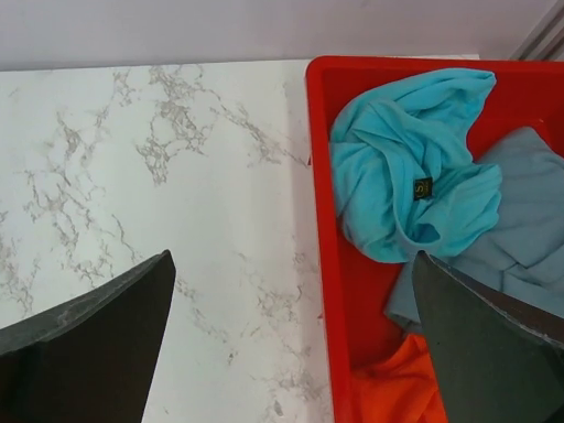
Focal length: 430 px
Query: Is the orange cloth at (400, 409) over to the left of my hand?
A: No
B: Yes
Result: A: No
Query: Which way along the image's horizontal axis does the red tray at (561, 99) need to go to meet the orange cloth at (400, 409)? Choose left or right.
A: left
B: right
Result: A: left
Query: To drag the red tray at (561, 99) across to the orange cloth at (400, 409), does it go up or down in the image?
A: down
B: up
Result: A: down
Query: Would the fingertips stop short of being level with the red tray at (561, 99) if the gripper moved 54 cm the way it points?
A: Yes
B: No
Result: B: No
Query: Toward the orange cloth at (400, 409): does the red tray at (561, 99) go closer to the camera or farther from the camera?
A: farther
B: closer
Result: B: closer
